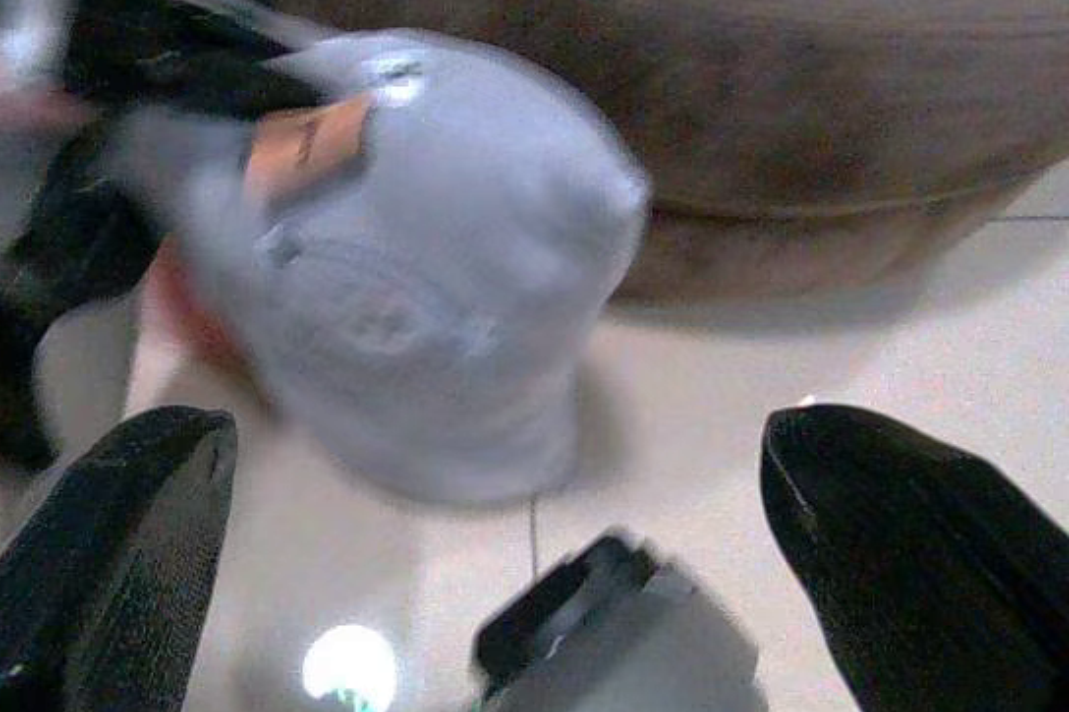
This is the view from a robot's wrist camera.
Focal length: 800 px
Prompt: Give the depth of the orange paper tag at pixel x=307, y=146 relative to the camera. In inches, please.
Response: Its depth is about 12 in.

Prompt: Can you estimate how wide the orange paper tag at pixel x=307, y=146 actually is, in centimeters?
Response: Just about 3 cm.

